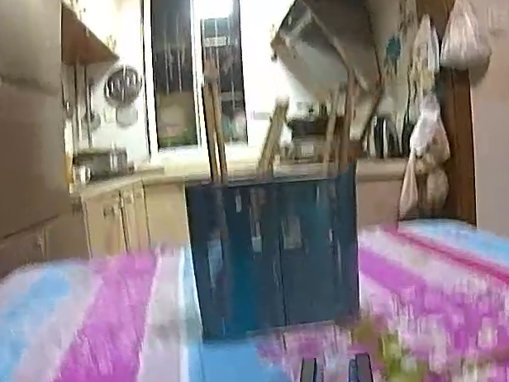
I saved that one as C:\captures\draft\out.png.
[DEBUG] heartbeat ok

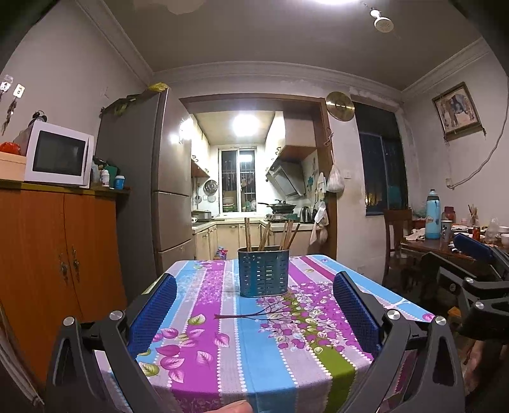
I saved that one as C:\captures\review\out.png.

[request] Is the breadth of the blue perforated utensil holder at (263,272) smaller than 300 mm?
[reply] Yes.
